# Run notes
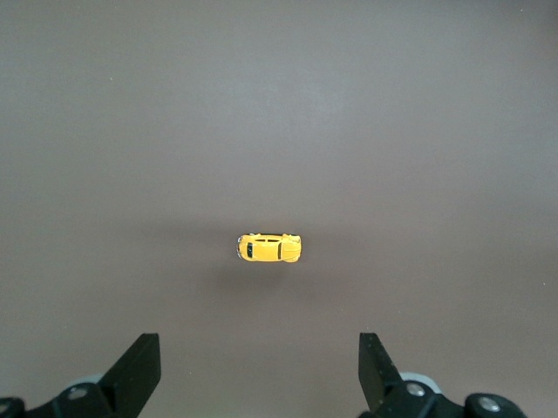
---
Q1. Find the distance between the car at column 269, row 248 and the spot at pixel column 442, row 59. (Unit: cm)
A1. Approximately 41.9 centimetres

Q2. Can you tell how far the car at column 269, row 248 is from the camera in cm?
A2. Approximately 56.2 centimetres

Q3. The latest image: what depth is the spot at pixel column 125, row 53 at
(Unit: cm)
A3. Approximately 53.3 centimetres

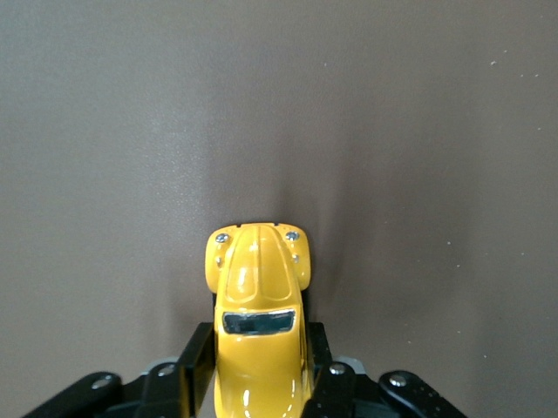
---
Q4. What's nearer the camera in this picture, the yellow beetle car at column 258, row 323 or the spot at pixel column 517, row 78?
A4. The yellow beetle car at column 258, row 323

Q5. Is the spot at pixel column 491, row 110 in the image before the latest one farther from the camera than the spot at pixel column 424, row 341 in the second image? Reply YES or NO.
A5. YES

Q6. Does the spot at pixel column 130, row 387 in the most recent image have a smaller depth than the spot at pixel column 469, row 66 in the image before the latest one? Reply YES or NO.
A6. YES

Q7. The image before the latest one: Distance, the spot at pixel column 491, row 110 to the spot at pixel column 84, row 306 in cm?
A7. Approximately 79.0 centimetres

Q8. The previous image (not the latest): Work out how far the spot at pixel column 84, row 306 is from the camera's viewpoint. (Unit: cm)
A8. Approximately 60.6 centimetres

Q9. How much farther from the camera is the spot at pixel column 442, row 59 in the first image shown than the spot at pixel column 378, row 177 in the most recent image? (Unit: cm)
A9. 37.8 centimetres

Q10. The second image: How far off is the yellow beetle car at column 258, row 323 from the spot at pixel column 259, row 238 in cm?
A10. Approximately 3.5 centimetres

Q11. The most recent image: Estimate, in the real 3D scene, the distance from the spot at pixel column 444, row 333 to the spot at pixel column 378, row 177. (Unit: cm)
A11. Approximately 9.1 centimetres

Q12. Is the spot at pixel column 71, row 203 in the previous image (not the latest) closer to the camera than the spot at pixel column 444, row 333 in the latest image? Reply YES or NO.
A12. NO

